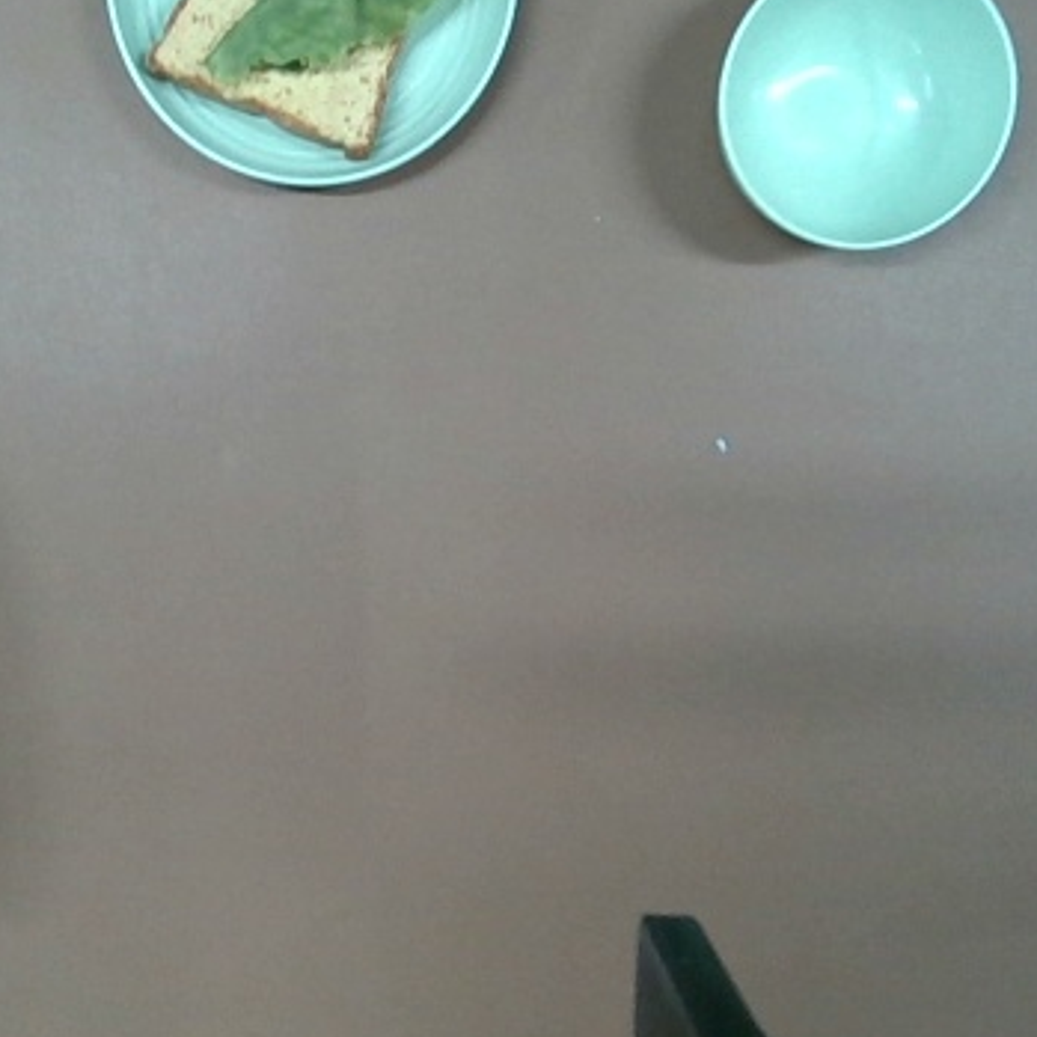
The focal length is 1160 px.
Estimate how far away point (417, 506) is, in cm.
61.0
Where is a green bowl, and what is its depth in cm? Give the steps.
Pixel: (869, 81)
Edges: (720, 95), (1014, 95)
Size in pixels = 1014 − 720 = 294 px
Real size ≈ 13.2 cm
Depth = focal length × real size / size in pixels = 1160 × 13.2 / 294 = 52.1 cm
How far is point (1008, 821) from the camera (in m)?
0.63
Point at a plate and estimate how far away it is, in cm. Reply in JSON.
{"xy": [259, 144], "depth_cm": 57.2}
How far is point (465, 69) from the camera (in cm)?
56.0
